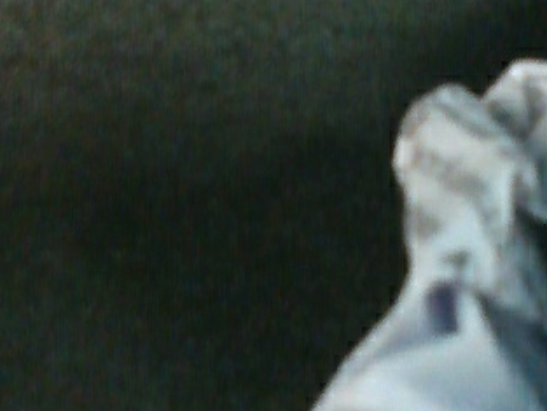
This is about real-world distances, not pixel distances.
est. distance the spot at 7,100 to the spot at 261,284 = 2.9 cm
est. distance the spot at 77,39 to the spot at 250,296 = 2.8 cm
est. distance the spot at 62,357 to the spot at 131,139 = 2.1 cm
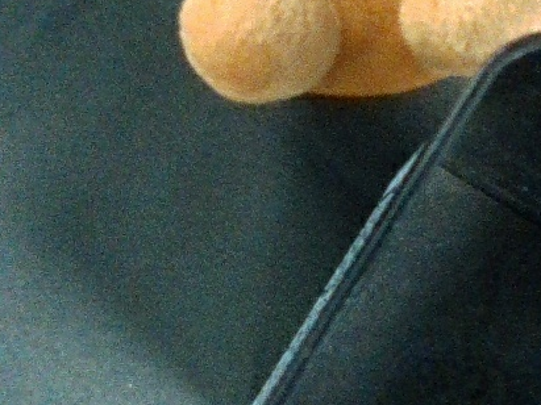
est. distance the spot at 504,283 to the spot at 141,300 = 10.1 cm
est. distance the spot at 80,67 to the spot at 105,30 = 1.3 cm
est. distance the spot at 377,128 to the spot at 392,165 = 1.1 cm
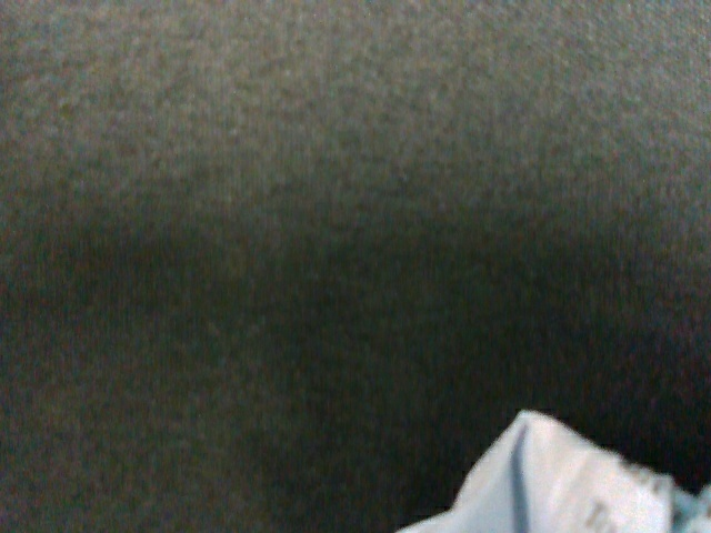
est. distance the spot at 663,179 to the spot at 61,440 = 7.5 cm
est. distance the spot at 628,371 to the spot at 524,103 = 3.3 cm
est. distance the spot at 42,499 to the spot at 271,180 = 4.5 cm
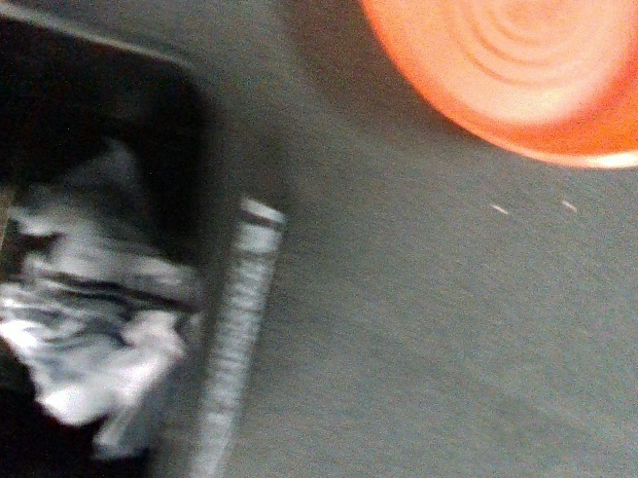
est. distance the spot at 324,430 to the spot at 396,48 = 12.8 cm
est. distance the spot at 445,41 to the spot at 418,52 = 1.0 cm
est. distance the spot at 440,44 to the spot at 469,73 = 1.3 cm
